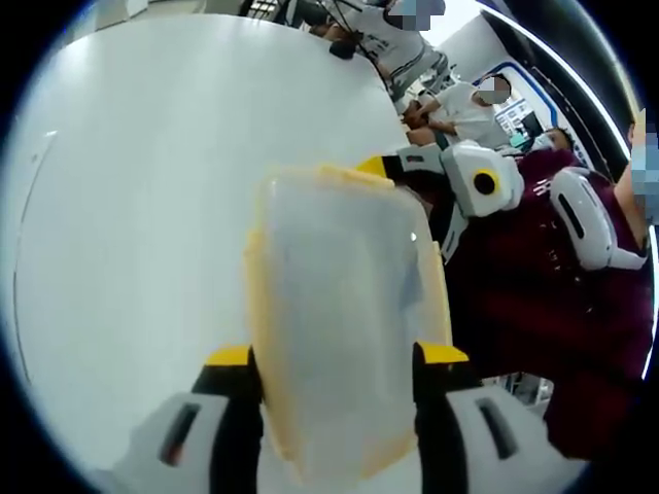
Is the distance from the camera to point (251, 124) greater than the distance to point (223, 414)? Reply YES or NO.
YES

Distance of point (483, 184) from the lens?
157mm

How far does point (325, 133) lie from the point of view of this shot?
254mm

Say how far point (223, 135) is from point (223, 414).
229mm

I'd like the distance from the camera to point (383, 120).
343mm

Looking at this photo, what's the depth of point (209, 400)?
50mm

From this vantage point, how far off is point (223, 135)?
181mm

